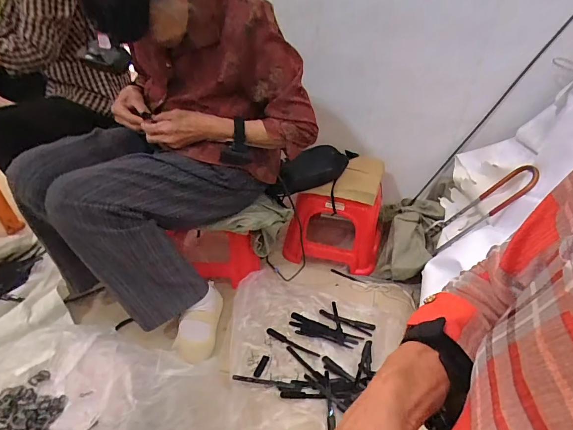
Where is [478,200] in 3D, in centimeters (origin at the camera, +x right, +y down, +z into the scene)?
(62.9, -4.7, 113.6)

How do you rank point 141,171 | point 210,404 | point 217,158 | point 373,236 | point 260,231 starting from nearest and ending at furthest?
1. point 210,404
2. point 141,171
3. point 217,158
4. point 260,231
5. point 373,236

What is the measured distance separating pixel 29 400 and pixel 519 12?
56.51 inches

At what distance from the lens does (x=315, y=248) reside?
1.14 meters

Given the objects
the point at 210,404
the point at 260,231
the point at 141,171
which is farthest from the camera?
the point at 260,231

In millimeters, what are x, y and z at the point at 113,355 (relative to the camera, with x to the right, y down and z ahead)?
(-295, 242, 661)

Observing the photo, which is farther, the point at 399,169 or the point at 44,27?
the point at 399,169

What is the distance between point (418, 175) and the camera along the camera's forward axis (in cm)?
143.8

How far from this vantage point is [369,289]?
1126 mm

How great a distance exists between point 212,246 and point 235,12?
0.69 meters

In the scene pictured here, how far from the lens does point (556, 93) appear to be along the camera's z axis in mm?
1069

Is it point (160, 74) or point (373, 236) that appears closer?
point (160, 74)

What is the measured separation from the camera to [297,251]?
3.884 feet

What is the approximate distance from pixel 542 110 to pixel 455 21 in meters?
0.48

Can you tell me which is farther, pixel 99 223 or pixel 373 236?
pixel 373 236

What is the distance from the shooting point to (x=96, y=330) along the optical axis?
689 millimetres

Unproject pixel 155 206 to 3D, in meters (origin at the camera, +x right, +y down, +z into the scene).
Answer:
(-0.260, -0.016, 0.762)

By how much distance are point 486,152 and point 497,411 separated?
3.806ft

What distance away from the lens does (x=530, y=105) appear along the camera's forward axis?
1129 mm

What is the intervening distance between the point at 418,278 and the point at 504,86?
717 millimetres

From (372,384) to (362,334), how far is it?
0.76m

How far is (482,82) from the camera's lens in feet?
3.80

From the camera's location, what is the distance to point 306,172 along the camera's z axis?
1169 millimetres
